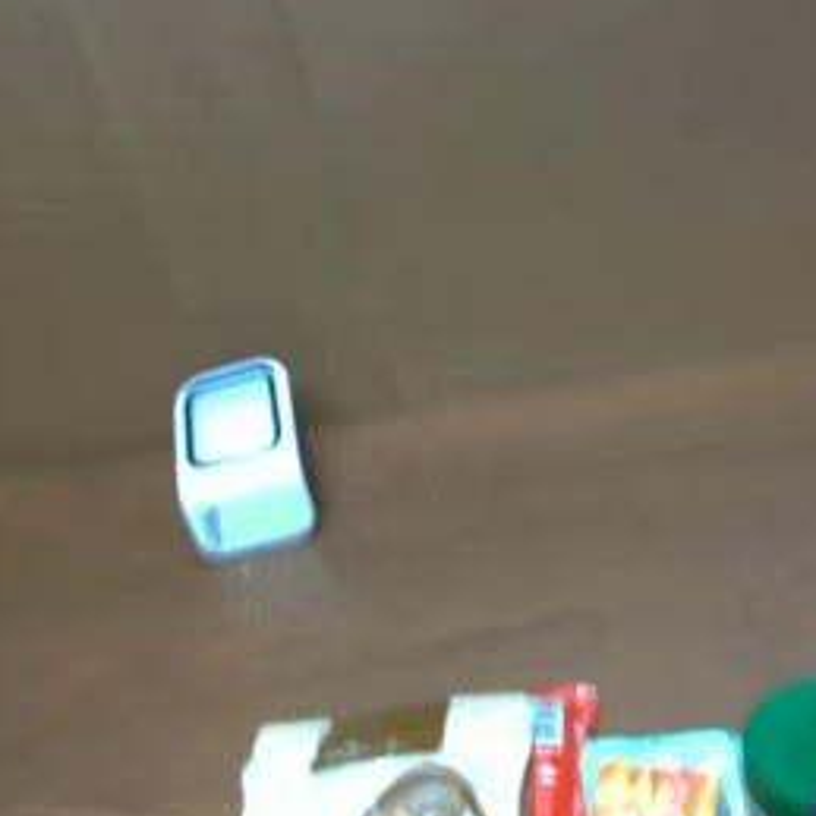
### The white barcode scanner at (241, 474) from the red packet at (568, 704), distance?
That's roughly 0.281 m.

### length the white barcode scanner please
I'd guess 0.140 m.

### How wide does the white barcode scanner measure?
Approximately 0.089 m.

